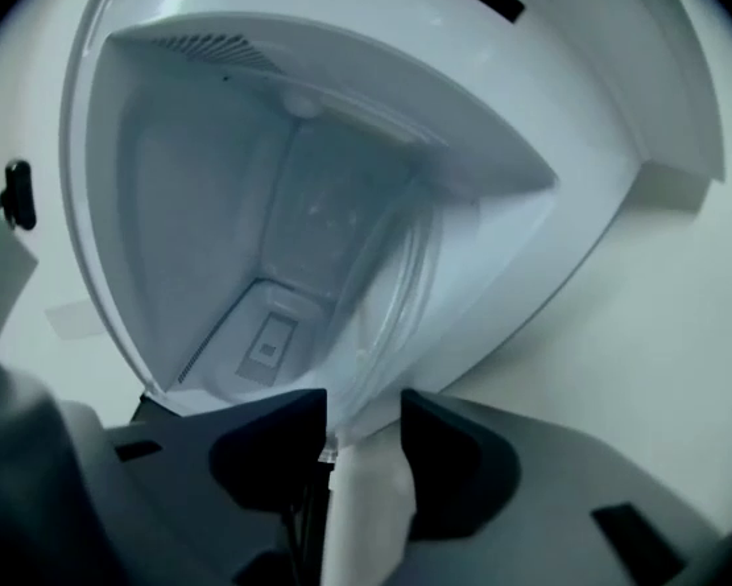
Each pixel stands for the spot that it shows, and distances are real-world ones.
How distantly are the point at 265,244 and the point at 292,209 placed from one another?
0.082 meters

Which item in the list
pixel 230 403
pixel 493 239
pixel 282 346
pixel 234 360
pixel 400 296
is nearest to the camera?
pixel 493 239

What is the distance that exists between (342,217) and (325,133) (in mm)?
134

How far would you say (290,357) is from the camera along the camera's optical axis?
294mm

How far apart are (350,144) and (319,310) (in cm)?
29.1

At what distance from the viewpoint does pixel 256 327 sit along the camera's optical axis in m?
0.305

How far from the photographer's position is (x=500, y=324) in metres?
0.075

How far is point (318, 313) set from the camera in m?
0.376

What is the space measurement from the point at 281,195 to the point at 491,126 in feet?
1.064

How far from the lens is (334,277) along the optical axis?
1.273 feet

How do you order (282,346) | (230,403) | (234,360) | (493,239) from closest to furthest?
1. (493,239)
2. (230,403)
3. (234,360)
4. (282,346)

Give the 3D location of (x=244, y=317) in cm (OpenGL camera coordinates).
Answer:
(-20.3, -4.1, -30.0)

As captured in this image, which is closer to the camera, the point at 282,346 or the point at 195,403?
the point at 195,403

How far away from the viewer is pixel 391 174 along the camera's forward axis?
10.84 inches

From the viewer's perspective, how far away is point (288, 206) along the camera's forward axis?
30.9 cm

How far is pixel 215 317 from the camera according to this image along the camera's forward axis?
247 mm

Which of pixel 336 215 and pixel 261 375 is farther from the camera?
pixel 336 215

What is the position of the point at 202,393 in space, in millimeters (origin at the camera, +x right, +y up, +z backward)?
(-184, -114, -172)

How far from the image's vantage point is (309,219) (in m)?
0.328

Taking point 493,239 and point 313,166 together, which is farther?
point 313,166

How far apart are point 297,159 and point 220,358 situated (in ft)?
1.020

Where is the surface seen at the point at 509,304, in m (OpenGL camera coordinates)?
(0.057, -0.004, -0.069)

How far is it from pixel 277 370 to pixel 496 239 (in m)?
0.301
